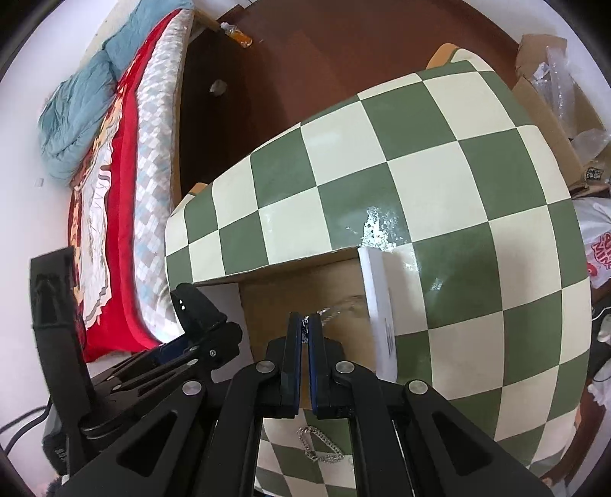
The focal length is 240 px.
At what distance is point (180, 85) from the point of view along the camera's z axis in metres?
0.561

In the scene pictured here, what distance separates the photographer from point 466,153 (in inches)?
6.39

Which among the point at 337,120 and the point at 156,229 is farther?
the point at 156,229

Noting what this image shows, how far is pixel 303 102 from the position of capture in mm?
742

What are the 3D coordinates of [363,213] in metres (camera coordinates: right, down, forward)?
(0.056, -0.043, 0.214)

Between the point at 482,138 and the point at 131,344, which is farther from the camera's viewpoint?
the point at 131,344

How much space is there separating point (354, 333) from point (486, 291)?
133mm

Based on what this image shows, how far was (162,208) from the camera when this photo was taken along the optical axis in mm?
432

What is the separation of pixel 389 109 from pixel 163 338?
1.698ft

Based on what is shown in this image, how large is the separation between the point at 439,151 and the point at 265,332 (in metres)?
0.268

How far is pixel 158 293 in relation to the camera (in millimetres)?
395

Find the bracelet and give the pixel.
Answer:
[319,445]

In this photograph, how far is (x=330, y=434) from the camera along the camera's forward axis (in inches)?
9.00

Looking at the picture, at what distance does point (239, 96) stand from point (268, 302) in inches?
42.38

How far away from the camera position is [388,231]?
0.665 feet

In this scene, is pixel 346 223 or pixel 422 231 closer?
pixel 422 231

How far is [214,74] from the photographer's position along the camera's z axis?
1.021 metres

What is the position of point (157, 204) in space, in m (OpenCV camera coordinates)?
(-0.314, -0.119, 0.426)
